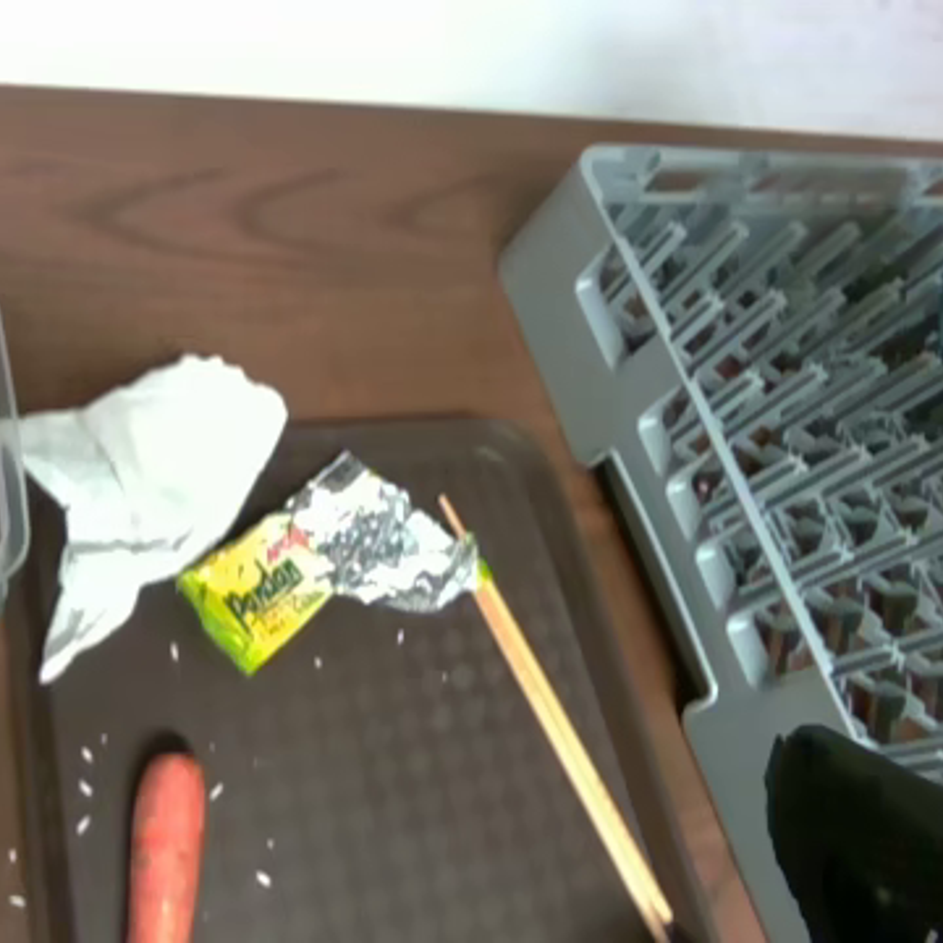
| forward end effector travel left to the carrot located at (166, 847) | 16.8cm. |
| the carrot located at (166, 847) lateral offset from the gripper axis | Left by 8.0cm. |
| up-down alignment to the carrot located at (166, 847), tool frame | Down by 21.2cm. |
